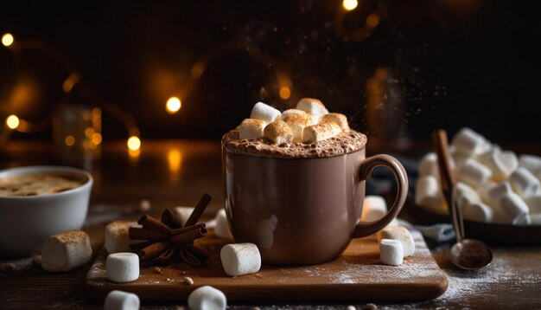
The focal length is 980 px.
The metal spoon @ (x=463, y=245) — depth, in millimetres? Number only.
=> 703
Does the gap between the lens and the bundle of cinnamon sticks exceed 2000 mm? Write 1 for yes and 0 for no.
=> 0
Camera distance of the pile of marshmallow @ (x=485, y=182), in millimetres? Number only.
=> 773
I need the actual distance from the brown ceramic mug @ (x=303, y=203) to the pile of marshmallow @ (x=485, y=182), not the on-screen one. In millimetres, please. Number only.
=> 203
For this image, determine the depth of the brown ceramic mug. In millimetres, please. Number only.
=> 634
